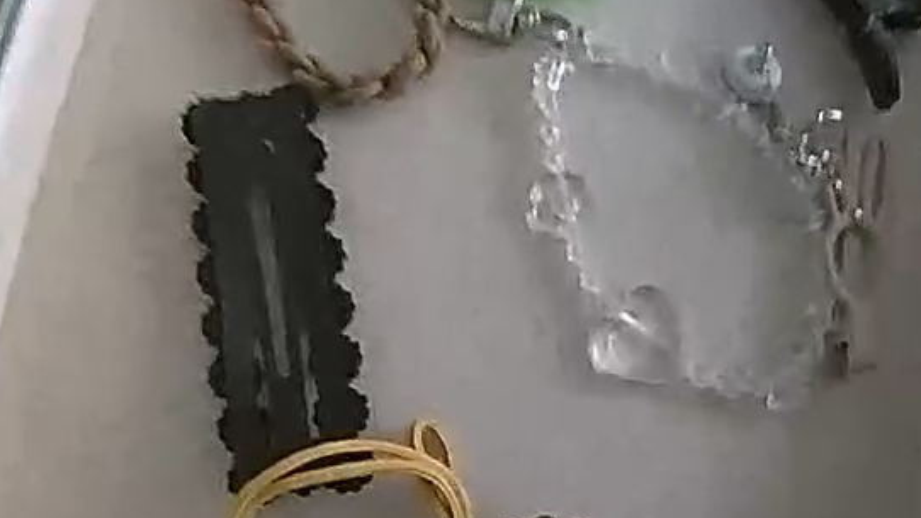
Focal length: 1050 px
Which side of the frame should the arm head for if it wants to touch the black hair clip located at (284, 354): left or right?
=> left
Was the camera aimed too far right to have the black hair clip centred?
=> yes
